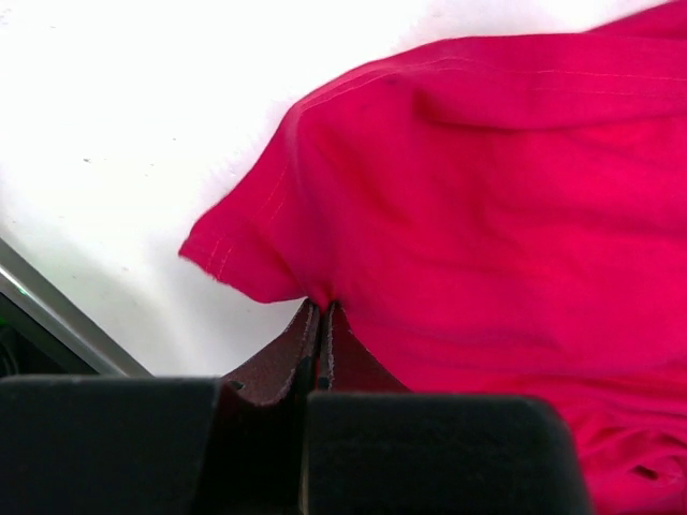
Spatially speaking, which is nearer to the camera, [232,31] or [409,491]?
[409,491]

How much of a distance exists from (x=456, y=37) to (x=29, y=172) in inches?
7.06

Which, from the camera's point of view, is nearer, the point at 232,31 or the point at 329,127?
the point at 329,127

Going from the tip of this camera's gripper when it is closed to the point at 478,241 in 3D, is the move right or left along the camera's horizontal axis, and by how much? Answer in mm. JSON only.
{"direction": "right", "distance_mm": 54}

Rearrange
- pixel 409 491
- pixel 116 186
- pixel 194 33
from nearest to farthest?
pixel 409 491, pixel 194 33, pixel 116 186

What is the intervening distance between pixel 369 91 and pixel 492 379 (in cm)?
11.7

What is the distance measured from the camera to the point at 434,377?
16.5cm

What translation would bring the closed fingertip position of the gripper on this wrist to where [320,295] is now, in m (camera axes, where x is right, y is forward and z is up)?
(-0.002, 0.000, 0.005)

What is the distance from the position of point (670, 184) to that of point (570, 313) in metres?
0.06

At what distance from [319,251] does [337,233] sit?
1.0 cm

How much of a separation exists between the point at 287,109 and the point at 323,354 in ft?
0.36

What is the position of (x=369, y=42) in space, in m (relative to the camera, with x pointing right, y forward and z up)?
(0.011, 0.160, 0.084)

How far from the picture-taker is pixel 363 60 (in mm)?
163

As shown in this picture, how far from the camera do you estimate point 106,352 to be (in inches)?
8.16

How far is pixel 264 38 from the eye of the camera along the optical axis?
157 millimetres

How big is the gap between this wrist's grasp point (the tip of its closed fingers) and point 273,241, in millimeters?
31

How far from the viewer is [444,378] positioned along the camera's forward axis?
16.5 centimetres

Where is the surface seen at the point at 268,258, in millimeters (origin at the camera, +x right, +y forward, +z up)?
(-27, 154, 1)

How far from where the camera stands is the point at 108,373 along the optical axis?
0.21 m

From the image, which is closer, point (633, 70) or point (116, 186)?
point (633, 70)

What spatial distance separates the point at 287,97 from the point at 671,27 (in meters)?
0.14

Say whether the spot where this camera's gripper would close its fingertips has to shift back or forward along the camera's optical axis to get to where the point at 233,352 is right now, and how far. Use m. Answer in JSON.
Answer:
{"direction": "forward", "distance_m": 0.066}

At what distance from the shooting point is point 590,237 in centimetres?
14.6

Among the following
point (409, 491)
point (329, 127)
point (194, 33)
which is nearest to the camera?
point (409, 491)

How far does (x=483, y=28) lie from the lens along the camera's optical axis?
0.529 feet

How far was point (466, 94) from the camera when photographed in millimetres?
138

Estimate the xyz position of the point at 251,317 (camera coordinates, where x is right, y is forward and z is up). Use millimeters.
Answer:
(-44, 207, -28)
